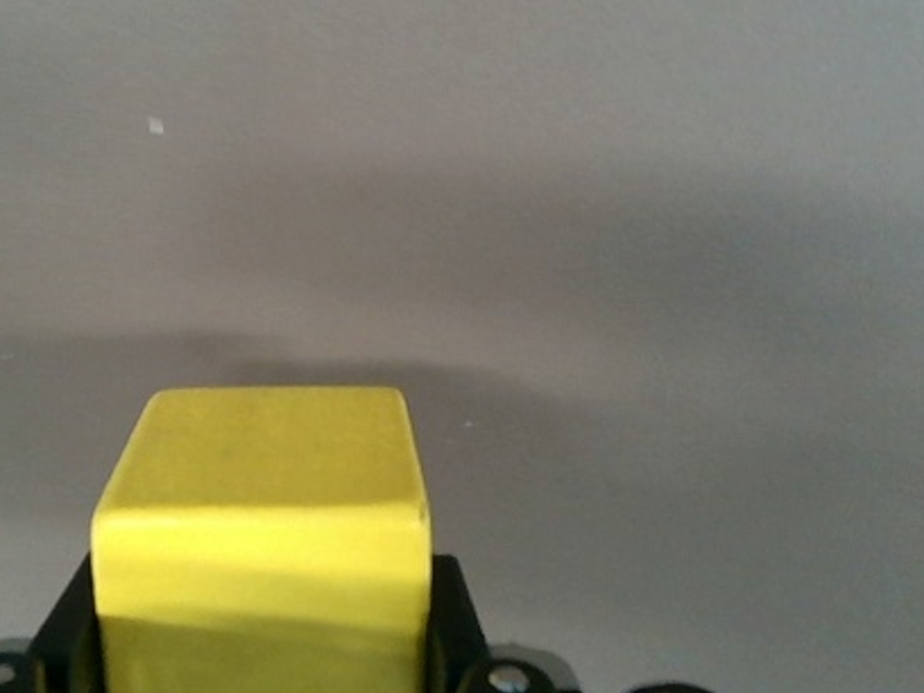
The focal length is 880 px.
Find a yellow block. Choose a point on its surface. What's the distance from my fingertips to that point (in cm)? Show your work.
Where the fingertips would meet: at (278, 603), depth ≈ 16.4 cm
Yellow block: at (263, 519), depth ≈ 13.2 cm
Ahead = object depth - fingertip depth = 13.2 - 16.4 = -3.2 cm
Right of the fingertips ≈ 0.0 cm
Down from the fingertips ≈ -2.4 cm
Distance = √(ahead² + right² + down²) = √((-3.2)² + 0.0² + (-2.4)²) = 4.0 cm
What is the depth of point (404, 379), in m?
0.212
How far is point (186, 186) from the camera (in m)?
0.198
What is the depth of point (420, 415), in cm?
21.5
